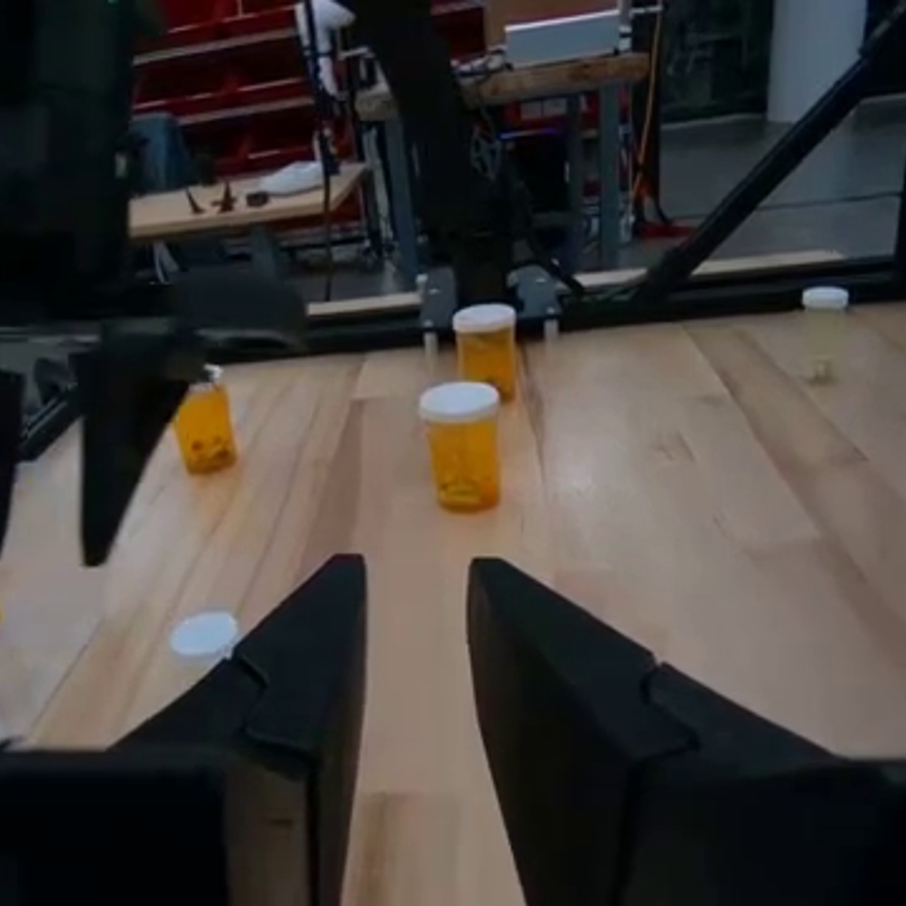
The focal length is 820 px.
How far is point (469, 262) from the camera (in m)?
0.720
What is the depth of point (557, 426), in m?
0.569
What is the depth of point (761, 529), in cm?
42.1
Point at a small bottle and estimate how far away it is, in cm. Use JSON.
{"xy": [459, 406], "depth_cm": 45.5}
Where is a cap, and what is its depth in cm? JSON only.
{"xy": [821, 298], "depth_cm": 62.7}
